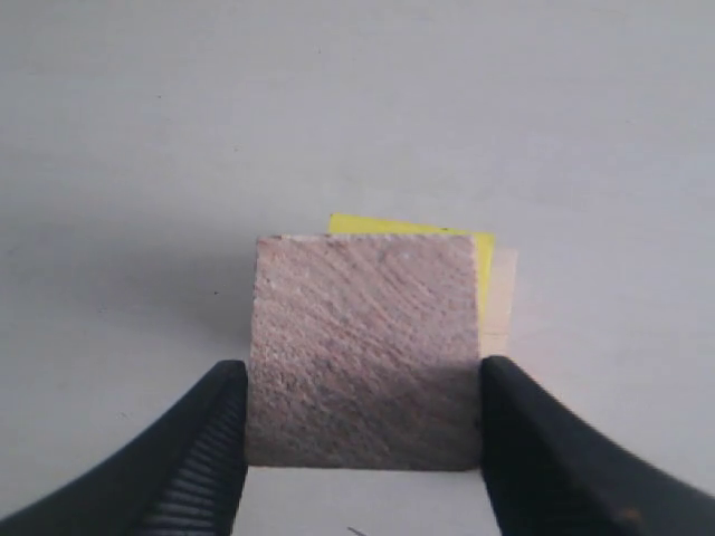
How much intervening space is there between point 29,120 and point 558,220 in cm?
39.4

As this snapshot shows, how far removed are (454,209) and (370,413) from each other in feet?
0.838

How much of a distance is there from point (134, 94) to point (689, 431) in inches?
16.38

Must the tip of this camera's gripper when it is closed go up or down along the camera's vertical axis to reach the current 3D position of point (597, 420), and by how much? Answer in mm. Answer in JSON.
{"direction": "down", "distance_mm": 59}

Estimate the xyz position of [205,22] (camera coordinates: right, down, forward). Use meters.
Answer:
(-0.113, -0.167, 0.415)

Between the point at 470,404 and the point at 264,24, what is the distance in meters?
0.364

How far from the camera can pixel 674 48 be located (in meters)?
0.332

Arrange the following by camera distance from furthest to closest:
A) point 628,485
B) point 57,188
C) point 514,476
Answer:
point 57,188, point 514,476, point 628,485

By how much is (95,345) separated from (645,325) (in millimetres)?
339

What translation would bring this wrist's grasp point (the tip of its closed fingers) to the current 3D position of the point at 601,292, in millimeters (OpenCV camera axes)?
(136, -8, 189)

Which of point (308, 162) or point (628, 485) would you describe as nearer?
point (628, 485)

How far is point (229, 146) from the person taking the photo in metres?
0.385

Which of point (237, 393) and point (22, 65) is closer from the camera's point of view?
point (237, 393)

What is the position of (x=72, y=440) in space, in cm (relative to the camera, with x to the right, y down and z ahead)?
(-18.4, 12.6, 36.0)

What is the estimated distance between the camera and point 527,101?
34.5 cm

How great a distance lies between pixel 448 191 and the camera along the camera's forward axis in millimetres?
343

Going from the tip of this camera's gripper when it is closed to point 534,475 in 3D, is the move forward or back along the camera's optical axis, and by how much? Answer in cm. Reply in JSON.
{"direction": "back", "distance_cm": 3.7}

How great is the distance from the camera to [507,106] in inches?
13.66

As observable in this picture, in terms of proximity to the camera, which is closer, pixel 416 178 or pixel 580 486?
pixel 580 486

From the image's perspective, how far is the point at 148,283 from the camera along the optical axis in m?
0.374

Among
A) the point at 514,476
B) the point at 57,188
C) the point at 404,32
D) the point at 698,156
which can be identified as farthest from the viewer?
the point at 57,188

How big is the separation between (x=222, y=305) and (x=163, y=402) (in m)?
0.071

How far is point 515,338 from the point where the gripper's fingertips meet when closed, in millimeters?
214

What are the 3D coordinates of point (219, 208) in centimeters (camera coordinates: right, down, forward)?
(-9.3, -2.6, 37.5)

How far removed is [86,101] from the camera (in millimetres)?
422

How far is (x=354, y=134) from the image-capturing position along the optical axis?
0.366 meters

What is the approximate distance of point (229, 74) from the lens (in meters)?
0.400
